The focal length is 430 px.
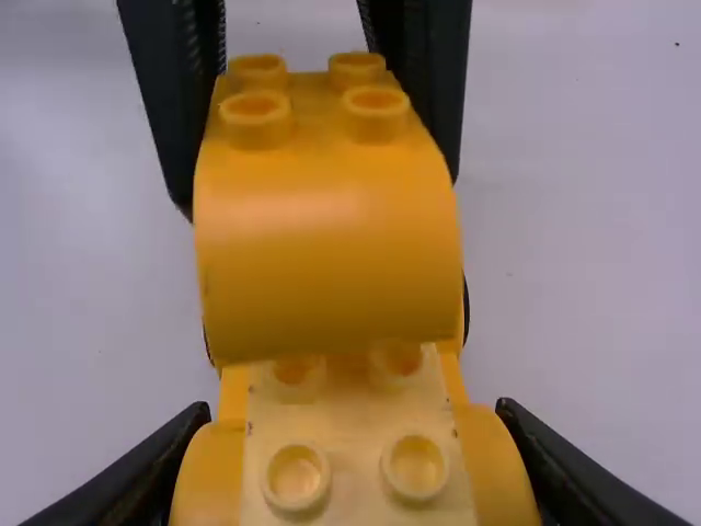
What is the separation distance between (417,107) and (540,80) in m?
0.20

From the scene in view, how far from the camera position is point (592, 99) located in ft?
0.70

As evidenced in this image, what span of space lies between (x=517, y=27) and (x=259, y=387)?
302mm

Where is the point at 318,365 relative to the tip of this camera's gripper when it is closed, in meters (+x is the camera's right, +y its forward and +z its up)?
(-0.006, -0.027, 0.020)

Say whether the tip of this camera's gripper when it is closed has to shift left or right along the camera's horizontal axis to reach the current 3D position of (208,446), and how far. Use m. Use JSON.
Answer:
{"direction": "left", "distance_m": 0.023}

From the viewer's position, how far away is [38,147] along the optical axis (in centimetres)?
18.4

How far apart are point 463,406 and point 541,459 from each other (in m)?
0.01

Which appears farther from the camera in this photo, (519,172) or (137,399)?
(519,172)

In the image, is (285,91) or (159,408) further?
(159,408)

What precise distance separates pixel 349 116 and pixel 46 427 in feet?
0.34

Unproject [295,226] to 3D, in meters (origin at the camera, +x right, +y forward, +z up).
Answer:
(-0.007, 0.051, 0.005)

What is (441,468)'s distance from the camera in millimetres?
60

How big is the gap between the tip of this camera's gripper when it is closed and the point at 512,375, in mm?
46

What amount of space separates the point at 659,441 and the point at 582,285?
0.158 ft

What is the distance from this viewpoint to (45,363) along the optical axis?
11.5cm

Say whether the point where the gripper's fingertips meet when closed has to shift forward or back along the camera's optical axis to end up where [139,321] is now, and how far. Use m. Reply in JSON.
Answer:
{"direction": "forward", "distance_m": 0.029}

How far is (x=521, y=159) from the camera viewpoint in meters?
0.18

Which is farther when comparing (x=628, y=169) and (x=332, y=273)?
(x=628, y=169)

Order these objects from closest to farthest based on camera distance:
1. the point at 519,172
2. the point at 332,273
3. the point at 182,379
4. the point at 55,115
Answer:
the point at 332,273 < the point at 182,379 < the point at 519,172 < the point at 55,115

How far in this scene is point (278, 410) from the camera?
6.6cm

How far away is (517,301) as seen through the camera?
5.09 inches

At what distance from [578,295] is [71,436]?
0.14 meters

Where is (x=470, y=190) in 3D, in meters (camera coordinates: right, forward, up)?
(0.046, 0.165, 0.030)

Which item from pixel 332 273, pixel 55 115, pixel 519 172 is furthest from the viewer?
pixel 55 115

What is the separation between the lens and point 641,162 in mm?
178

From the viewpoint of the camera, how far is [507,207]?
158mm

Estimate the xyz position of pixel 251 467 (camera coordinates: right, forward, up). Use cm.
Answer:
(-1.4, 6.1, -2.9)
